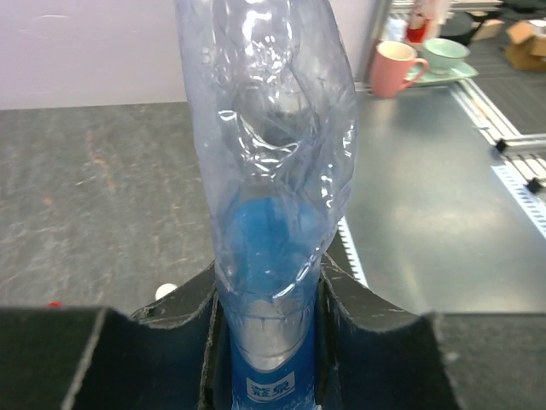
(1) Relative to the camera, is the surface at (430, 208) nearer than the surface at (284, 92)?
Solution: No.
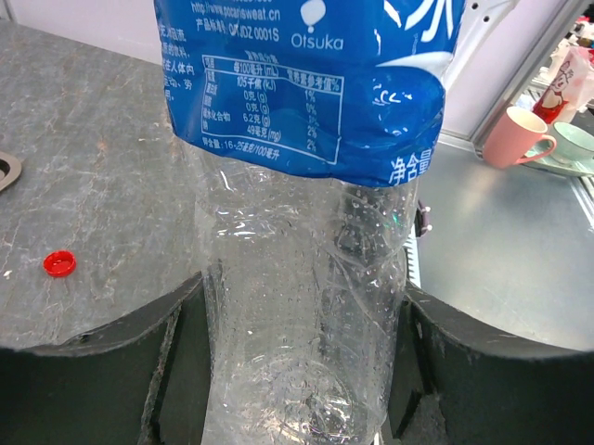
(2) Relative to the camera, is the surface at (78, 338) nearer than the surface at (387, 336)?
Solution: Yes.
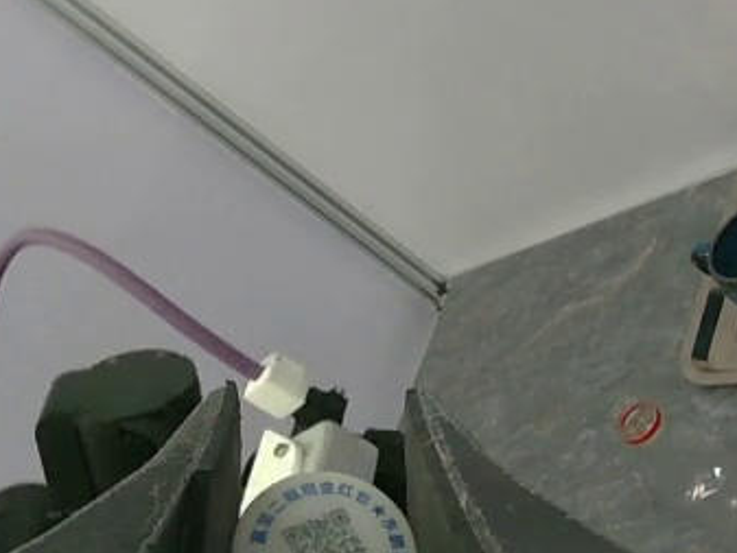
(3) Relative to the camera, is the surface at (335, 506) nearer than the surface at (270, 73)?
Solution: Yes.
